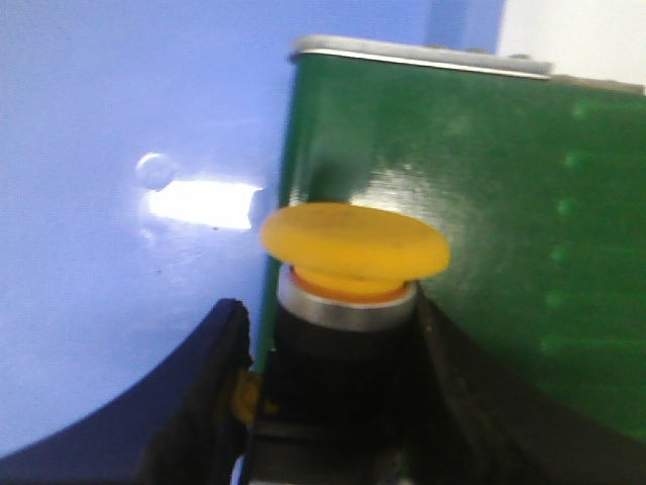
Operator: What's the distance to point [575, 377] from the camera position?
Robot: 16.2 cm
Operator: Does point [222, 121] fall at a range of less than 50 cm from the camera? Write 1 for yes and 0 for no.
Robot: 1
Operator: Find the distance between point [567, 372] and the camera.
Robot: 16.1 cm
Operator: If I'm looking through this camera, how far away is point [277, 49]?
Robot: 22.5 cm
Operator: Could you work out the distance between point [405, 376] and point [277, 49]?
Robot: 16.6 cm
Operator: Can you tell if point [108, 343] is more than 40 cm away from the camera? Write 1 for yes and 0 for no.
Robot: 0
